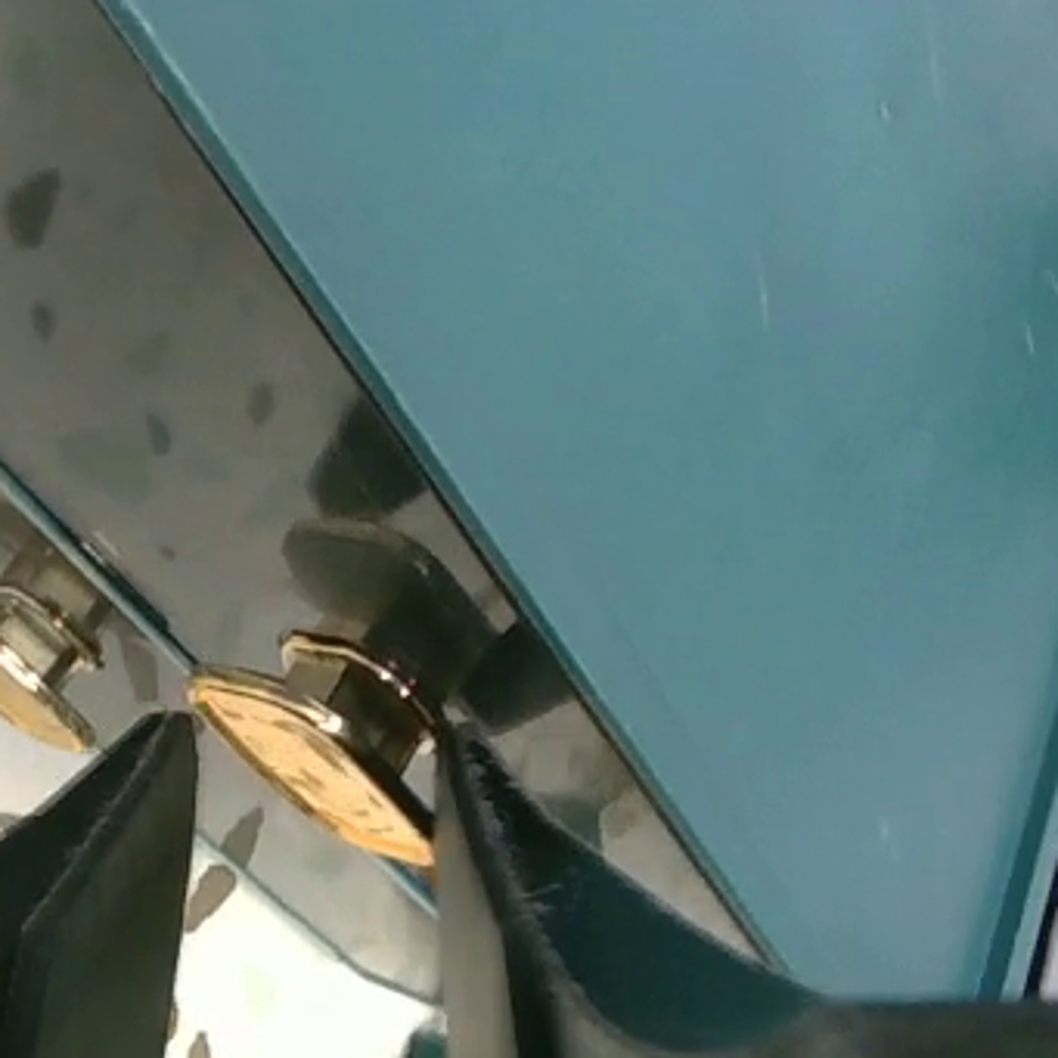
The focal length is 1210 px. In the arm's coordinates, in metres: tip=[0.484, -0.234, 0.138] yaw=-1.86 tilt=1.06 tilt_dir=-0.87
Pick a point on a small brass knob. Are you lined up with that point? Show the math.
Small brass knob: at (35, 622)
Where the gripper would land, going straight down: (309, 740)
Gap right in the picture ≈ -0.001 m
Gap up in the picture ≈ 0.011 m
Picture right, in the arm's axes = (cos(yaw), sin(yaw)) = (cos(-1.86), sin(-1.86)) = (-0.285, -0.958)
Picture up, in the arm's axes = (-sin(yaw), cos(yaw)) = (0.958, -0.285)
Move = gap right * picture right + gap up * picture up = -0.001 * (-0.285, -0.958) + 0.011 * (0.958, -0.285) = (0.011, -0.002) m
Goal = tip + move = (0.484, -0.234) + (0.011, -0.002) = (0.495, -0.236) m
Distance to move = sqrt(0.011^2 + (-0.002)^2) = 0.011 m
Lined up (within 0.02 m)? 0.011 < 0.02, so yes
